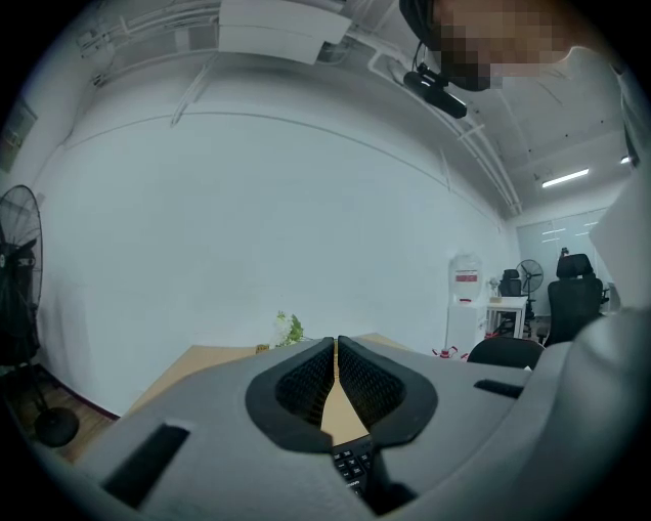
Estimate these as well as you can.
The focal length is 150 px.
Query: whats closer to the camera the spot at (274, 279) or the spot at (425, 234)
Result: The spot at (274, 279)
Query: From the camera's viewpoint, is the spot at (209, 241) closer in than the spot at (267, 186)? (Y/N)
Result: Y
Query: Relative to the camera, is the spot at (420, 170) nearer than the spot at (393, 322)? (Y/N)
Result: N
Query: What's the camera's distance to the spot at (420, 334), in inches?
Result: Roughly 39.5in
Query: What's the spatial distance between the spot at (425, 234) and the spot at (420, 334), in inches?
Result: Roughly 31.3in
